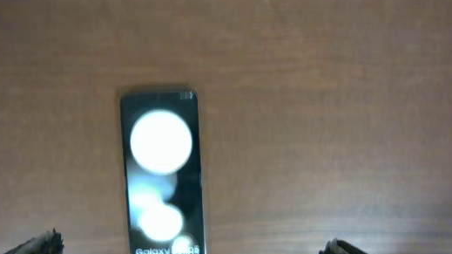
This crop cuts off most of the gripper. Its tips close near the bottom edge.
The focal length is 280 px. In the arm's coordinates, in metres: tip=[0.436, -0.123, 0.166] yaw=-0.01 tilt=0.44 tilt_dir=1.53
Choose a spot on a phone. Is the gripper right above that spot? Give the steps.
Phone: pixel (158, 111)
Going straight down, the gripper lands at: (194, 185)
Gap right in the picture ≈ -0.034 m
Gap up in the picture ≈ 0.068 m
Picture right, in the arm's axes = (cos(yaw), sin(yaw)) = (cos(-0.01), sin(-0.01)) = (1.000, -0.010)
Picture up, in the arm's axes = (-sin(yaw), cos(yaw)) = (0.010, 1.000)
Move = gap right × picture right + gap up × picture up = -0.034 × (1.000, -0.010) + 0.068 × (0.010, 1.000) = (-0.033, 0.068) m
Target = tip + move = (0.436, -0.123) + (-0.033, 0.068) = (0.403, -0.055) m
Distance to move = √((-0.033)² + 0.068²) = 0.076 m
Lined up (within 0.02 m)? 0.076 ≥ 0.02, so no
